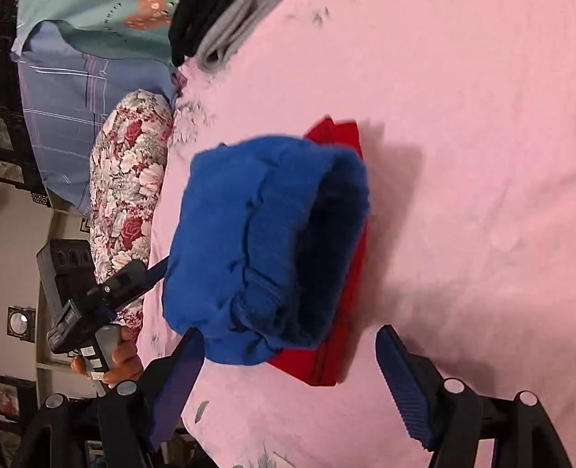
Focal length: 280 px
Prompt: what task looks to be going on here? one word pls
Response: Folding

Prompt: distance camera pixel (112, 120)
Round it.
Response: 66 cm

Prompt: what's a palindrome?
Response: A palindrome is a word or phrase that reads the same forwards and backwards, like "level".

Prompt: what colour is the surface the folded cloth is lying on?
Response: Light pink

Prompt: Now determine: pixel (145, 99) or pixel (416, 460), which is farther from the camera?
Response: pixel (145, 99)

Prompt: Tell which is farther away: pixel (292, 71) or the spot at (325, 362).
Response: pixel (292, 71)

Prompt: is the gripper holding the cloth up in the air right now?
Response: No, it's lying flat

